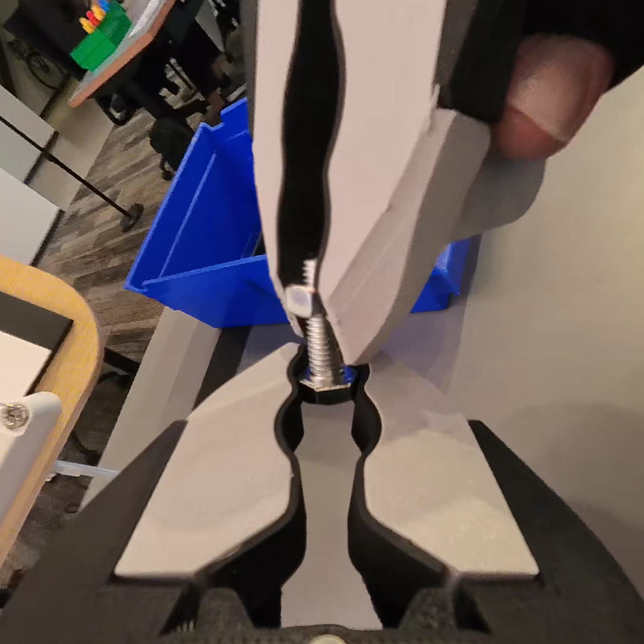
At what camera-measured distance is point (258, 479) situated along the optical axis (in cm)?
7.5

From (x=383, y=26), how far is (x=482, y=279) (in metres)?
0.245

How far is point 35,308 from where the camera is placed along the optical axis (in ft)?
0.739

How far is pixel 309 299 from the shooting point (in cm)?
10.2

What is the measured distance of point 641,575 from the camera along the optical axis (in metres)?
0.163

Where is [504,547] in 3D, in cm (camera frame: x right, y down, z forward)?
(3.0, 3.7, 6.1)

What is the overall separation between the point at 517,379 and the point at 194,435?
0.215 m

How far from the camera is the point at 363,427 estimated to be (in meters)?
0.101

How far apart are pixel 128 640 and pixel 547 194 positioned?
0.340 meters

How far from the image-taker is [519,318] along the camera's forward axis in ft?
0.862

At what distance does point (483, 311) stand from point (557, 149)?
0.212m

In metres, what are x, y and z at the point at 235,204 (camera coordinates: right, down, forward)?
(-0.099, -0.131, 0.499)

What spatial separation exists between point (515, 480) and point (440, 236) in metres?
0.050

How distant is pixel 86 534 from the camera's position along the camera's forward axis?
6.4 centimetres

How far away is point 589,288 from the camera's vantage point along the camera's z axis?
0.248 m

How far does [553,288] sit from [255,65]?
224 mm

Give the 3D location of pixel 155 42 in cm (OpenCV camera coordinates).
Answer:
(-75.2, -124.2, 207.4)

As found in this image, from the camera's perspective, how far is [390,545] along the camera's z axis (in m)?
0.062
